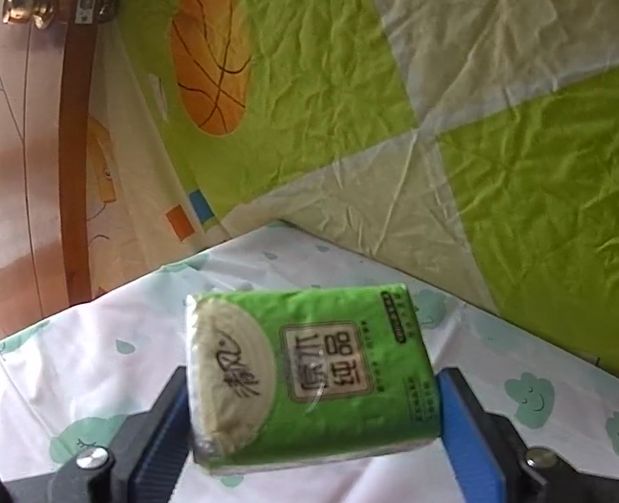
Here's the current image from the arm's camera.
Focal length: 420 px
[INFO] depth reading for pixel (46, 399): 18.3 centimeters
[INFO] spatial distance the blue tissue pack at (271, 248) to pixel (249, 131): not found
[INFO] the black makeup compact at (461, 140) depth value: no black makeup compact visible
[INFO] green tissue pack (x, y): (309, 376)
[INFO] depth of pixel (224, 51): 38.9 centimeters
